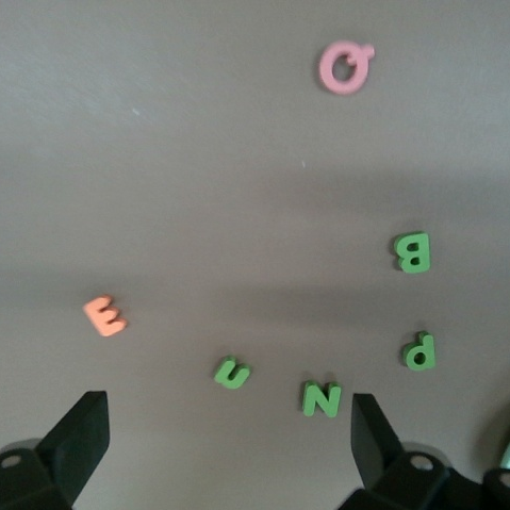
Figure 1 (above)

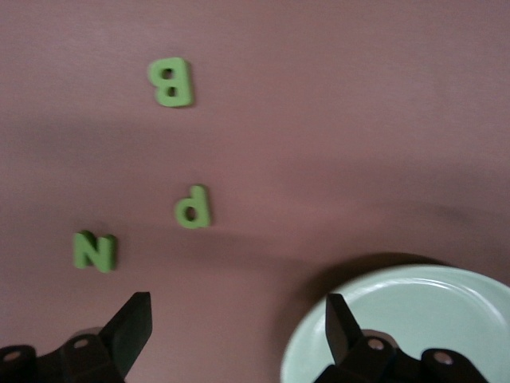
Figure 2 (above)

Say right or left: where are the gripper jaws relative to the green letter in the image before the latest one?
left

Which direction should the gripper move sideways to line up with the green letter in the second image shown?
left

